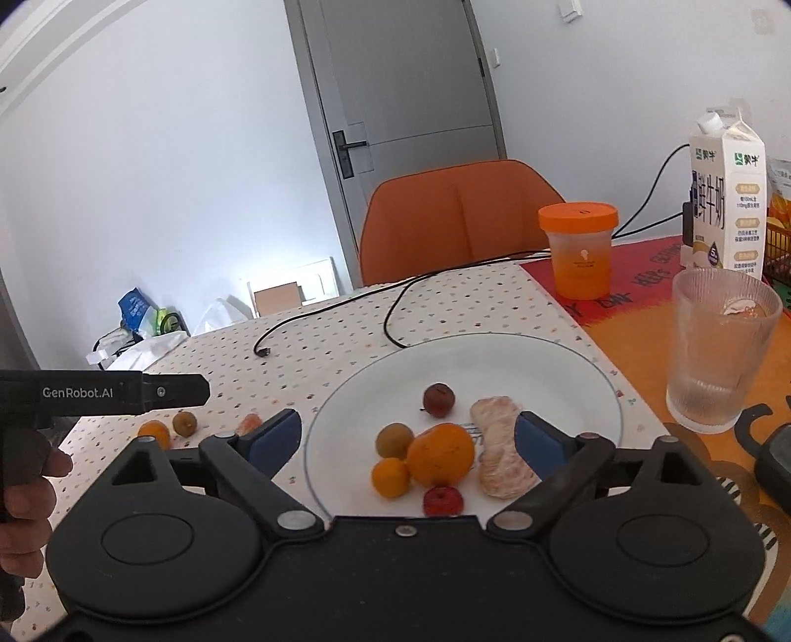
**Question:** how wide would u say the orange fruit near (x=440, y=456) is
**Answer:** 42 mm.

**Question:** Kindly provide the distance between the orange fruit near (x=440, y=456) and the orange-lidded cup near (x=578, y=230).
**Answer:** 306 mm.

